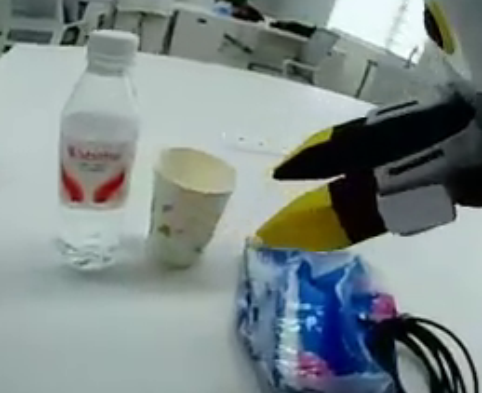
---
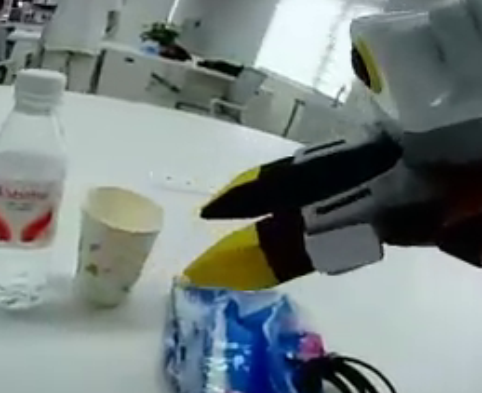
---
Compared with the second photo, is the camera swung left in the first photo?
yes

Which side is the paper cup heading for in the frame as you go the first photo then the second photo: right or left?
left

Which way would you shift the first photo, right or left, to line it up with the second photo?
left

